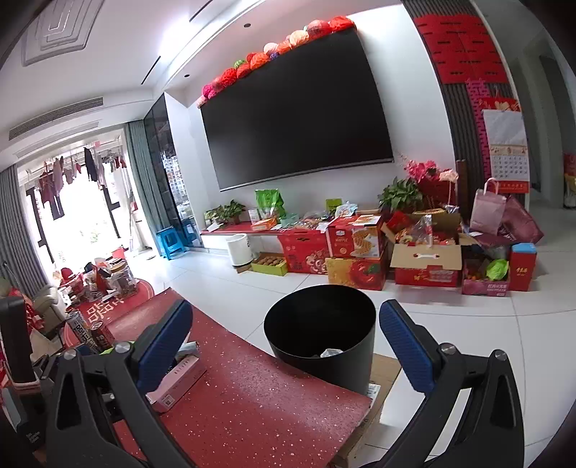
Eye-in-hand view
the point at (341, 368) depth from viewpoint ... 31 cm
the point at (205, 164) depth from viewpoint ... 255 cm
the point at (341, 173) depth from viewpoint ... 166 cm
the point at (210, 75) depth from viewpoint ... 196 cm
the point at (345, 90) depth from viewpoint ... 126 cm
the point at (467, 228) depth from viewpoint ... 104 cm
